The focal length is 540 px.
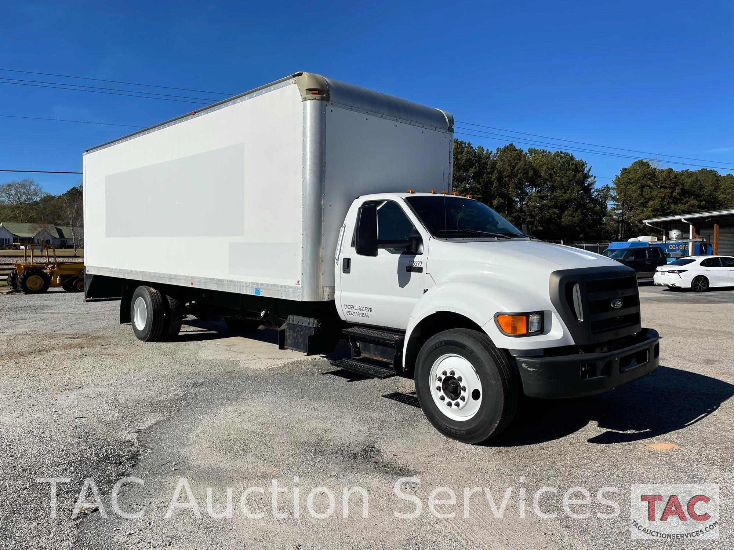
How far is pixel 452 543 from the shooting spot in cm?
313

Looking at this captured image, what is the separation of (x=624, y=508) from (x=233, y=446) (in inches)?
119

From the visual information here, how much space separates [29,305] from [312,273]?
13499 mm

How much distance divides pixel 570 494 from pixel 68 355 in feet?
24.8

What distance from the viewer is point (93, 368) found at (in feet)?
24.3

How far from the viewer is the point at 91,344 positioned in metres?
9.24

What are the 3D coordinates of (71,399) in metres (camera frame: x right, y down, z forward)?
(-3.25, 1.38, 5.93)

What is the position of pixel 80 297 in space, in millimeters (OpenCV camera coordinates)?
(-9804, 784, 18422)

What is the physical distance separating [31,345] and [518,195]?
5110 centimetres

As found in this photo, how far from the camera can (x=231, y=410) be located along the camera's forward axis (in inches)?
220

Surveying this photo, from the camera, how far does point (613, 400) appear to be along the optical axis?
19.1ft

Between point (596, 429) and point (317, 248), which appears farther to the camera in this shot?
point (317, 248)

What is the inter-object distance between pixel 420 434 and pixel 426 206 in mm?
2303

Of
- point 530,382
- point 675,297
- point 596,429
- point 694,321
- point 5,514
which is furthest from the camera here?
point 675,297

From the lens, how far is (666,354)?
27.0ft

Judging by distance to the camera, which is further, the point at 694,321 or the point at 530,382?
the point at 694,321

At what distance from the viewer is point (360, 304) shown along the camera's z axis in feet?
19.2

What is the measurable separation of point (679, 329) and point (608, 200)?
68547 mm

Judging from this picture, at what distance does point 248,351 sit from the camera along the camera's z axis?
8.66 m

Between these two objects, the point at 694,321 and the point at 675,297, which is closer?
the point at 694,321

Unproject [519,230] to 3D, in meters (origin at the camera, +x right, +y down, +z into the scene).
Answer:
(1.77, -0.52, 6.24)

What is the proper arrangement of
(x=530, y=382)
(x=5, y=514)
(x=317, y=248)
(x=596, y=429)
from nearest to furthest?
(x=5, y=514) < (x=530, y=382) < (x=596, y=429) < (x=317, y=248)

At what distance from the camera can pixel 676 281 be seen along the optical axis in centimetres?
2083
